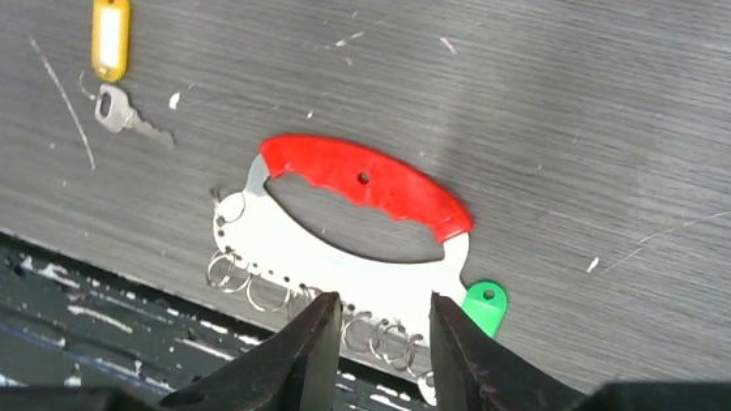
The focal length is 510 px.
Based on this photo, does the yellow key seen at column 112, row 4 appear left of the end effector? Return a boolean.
true

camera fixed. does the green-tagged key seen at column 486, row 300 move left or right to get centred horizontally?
left

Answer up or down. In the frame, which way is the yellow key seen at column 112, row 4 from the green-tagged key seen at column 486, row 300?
up

